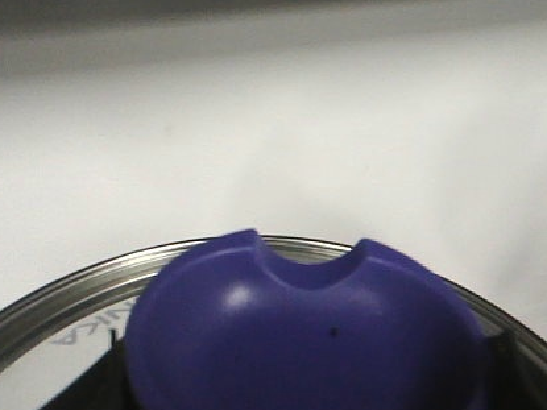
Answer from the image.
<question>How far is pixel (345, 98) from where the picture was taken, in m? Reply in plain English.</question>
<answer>About 0.318 m from the camera.</answer>
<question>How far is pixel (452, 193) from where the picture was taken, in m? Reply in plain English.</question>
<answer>About 0.371 m from the camera.</answer>
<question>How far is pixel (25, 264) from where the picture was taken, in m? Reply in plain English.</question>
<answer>About 0.293 m from the camera.</answer>
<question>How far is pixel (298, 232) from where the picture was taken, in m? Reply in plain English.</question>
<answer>About 0.342 m from the camera.</answer>
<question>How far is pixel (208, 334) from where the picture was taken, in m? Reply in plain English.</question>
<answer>About 0.116 m from the camera.</answer>
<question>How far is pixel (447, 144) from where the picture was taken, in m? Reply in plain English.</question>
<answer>About 0.354 m from the camera.</answer>
